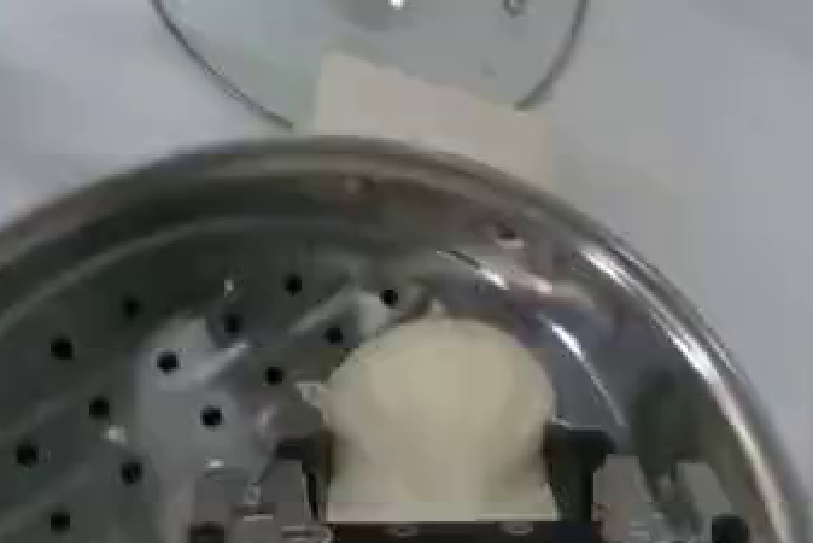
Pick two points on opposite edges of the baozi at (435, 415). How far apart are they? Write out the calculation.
Real span ≈ 5.6 cm
Edges: (327, 418), (553, 413)
Apparent span = √((553 - 327)² + (418 - 413)²) = 226 px
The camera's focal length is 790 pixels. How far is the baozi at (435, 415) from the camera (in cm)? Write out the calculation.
Depth = focal length · real span / apparent span = 790 · 5.6 / 226 = 19.6 cm
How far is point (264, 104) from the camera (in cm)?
43.8
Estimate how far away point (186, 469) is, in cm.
25.3
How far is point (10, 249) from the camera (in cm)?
22.2
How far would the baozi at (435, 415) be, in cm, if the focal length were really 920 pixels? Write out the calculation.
Depth = focal length · real span / apparent span = 920 · 5.6 / 226 = 22.8 cm
